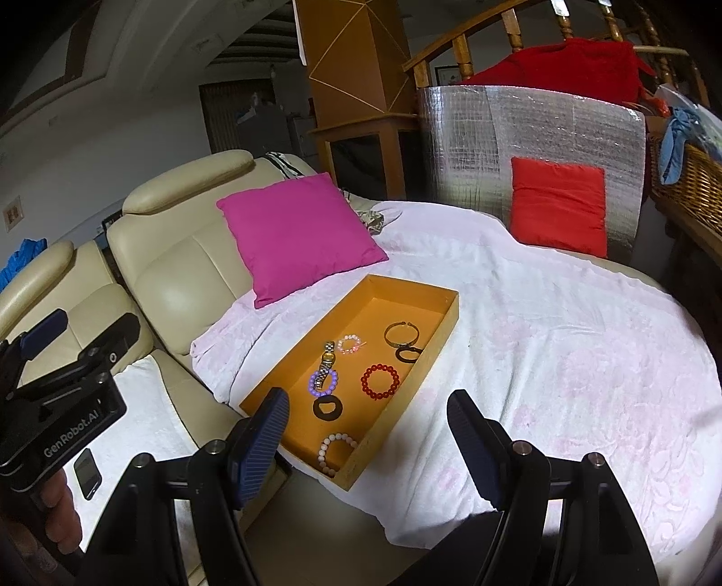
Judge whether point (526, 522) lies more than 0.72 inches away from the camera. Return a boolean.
true

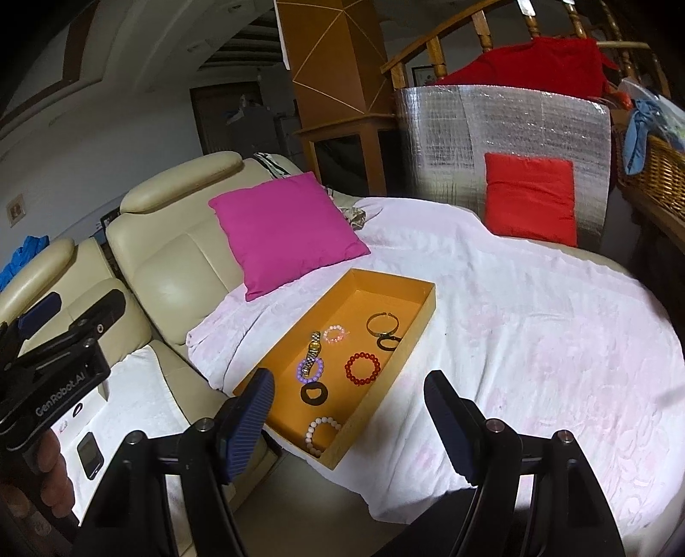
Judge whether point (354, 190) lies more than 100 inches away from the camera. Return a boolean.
false

